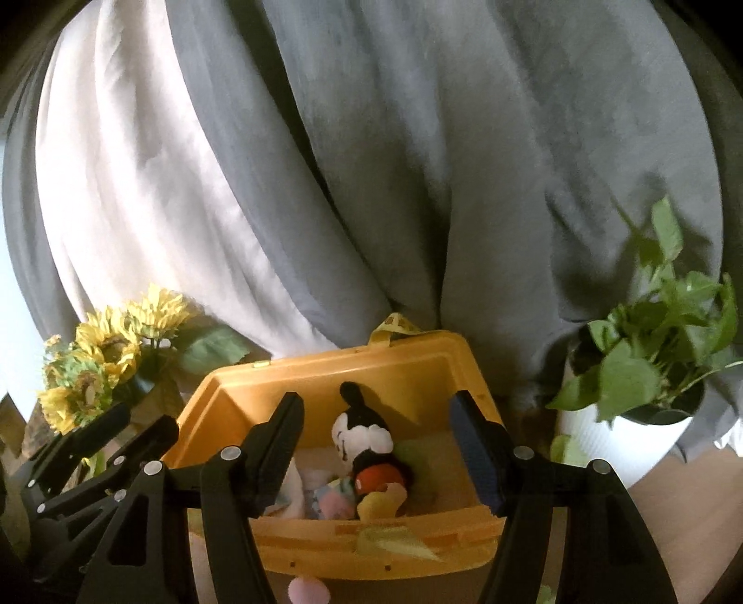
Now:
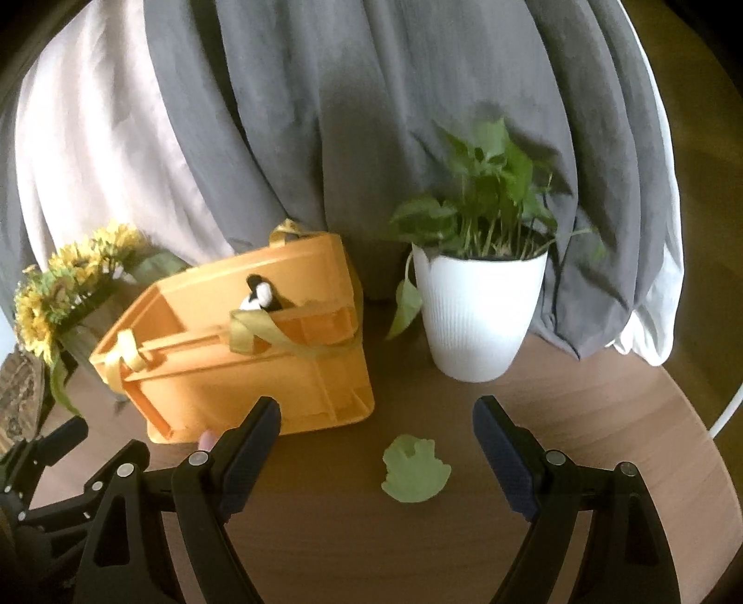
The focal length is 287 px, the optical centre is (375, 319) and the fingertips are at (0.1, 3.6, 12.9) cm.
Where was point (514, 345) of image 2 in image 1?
[647, 468]
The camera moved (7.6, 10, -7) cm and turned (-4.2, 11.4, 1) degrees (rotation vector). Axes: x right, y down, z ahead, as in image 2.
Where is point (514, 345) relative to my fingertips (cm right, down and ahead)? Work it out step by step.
Same point in image 1: (647, 468)
Lens distortion: too large to triangulate
Estimated depth ≈ 27.9 cm
Right of the camera ≈ 14.8 cm
Down from the camera ≈ 2.8 cm
From the fingertips = (right, down, depth) - fingertips = (14.8, 2.8, 27.9) - (0.1, 3.6, 12.9) = (14.7, -0.8, 15.0) cm
Between the fingers? no
